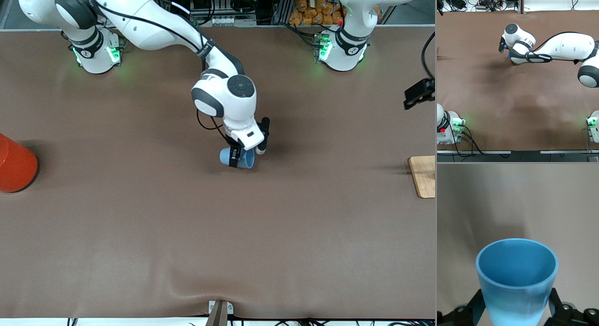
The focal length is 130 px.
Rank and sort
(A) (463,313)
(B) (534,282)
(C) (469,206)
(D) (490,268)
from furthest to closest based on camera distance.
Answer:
(C) (469,206) → (B) (534,282) → (D) (490,268) → (A) (463,313)

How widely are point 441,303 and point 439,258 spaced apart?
7.3 cm

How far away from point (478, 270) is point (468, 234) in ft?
0.347

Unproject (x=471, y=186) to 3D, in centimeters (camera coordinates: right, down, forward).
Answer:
(-6.9, -8.7, 19.6)

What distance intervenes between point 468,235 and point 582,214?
18.7 cm

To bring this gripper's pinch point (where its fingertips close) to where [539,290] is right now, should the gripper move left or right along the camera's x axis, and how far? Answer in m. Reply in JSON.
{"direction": "right", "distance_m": 0.019}

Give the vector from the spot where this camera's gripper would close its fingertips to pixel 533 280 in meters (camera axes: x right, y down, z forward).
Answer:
(0.021, -0.012, 0.013)

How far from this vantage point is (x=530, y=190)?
0.202 metres

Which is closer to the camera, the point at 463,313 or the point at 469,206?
the point at 463,313

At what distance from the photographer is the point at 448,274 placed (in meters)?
0.210

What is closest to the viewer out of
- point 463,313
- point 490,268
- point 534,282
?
point 463,313

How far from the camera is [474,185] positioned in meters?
0.197

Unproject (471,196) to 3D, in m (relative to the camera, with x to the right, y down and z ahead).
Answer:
(-0.068, -0.072, 0.198)

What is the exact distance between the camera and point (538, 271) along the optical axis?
6.53 inches

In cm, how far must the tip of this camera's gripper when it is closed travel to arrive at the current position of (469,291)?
9.5

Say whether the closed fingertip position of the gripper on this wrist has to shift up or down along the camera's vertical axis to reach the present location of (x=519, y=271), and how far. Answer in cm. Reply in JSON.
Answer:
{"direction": "up", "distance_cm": 2.3}

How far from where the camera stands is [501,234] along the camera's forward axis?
208mm

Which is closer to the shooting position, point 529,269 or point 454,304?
point 529,269

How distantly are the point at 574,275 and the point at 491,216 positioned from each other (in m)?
0.173

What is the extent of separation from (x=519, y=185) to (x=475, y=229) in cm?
9.6

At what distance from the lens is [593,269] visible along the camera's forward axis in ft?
0.744

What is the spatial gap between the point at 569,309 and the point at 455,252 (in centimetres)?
17.7

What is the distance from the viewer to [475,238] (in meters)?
0.206

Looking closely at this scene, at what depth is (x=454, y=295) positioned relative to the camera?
215 millimetres

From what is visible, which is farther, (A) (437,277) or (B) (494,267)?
(A) (437,277)

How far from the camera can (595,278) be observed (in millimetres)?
230

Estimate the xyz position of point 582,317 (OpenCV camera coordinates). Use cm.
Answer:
(5.2, 5.8, 10.0)
